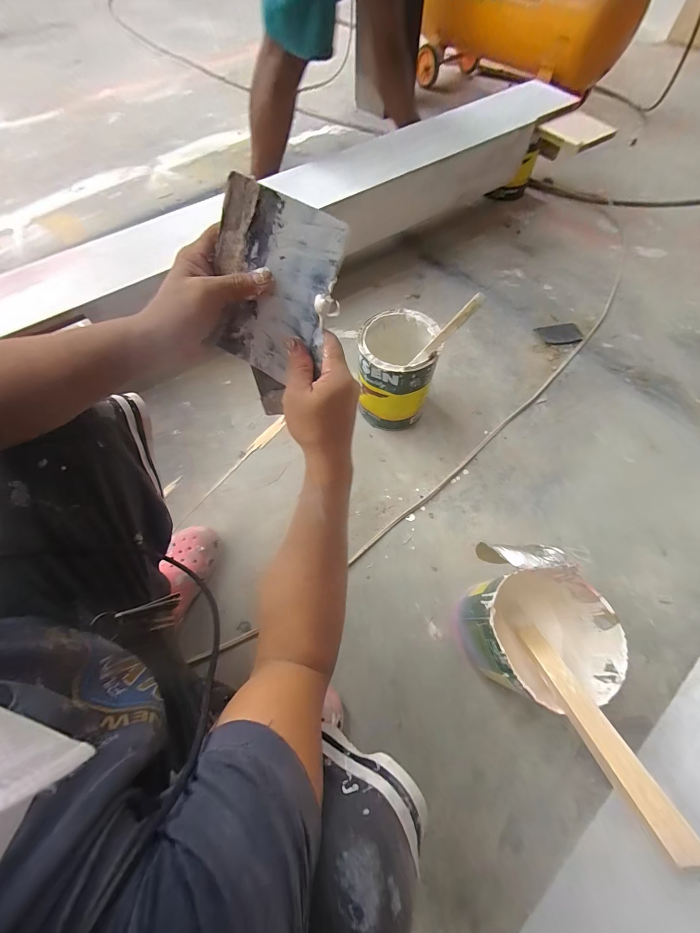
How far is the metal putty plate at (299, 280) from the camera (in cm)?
29.1
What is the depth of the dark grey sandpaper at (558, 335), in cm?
93.0
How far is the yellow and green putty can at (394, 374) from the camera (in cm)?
74.6
